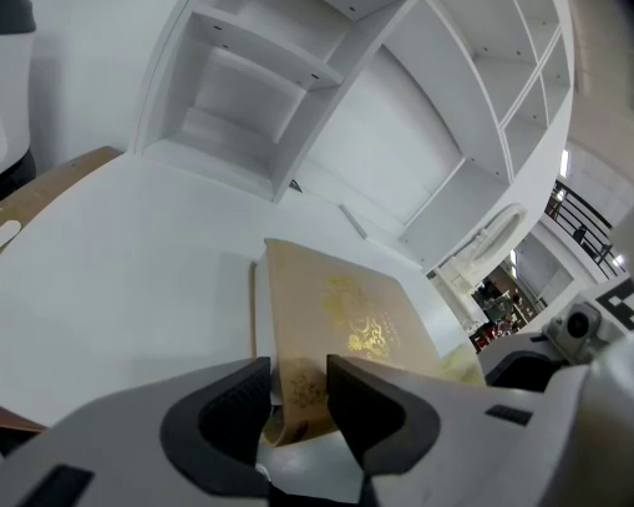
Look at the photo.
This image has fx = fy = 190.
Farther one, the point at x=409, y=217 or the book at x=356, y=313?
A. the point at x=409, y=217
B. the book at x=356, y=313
A.
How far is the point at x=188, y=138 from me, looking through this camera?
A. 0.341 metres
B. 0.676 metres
A.
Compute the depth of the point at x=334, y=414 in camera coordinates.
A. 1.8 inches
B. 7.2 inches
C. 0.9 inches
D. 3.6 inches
D.
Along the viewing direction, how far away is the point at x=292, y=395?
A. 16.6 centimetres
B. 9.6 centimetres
B.
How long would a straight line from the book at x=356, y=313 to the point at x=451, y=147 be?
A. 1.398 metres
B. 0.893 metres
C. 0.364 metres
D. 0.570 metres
B.
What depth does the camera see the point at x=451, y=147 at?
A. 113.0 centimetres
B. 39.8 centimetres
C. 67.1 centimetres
C.
